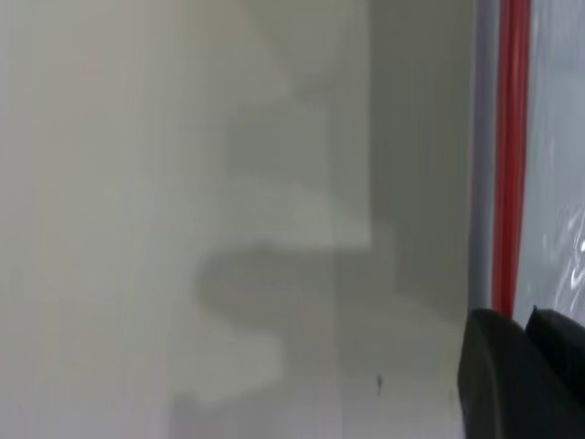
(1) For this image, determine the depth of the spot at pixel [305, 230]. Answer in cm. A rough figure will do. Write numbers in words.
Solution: twenty-one centimetres
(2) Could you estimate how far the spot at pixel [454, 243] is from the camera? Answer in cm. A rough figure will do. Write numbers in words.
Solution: twenty-two centimetres
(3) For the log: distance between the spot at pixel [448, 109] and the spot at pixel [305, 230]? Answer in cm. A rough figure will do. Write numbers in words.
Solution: seven centimetres
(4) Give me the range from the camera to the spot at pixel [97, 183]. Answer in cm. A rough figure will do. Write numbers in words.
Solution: twenty-one centimetres
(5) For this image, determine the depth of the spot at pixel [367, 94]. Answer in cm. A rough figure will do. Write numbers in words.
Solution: twenty-two centimetres
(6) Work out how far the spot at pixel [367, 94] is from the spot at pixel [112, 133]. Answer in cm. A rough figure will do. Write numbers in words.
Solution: ten centimetres
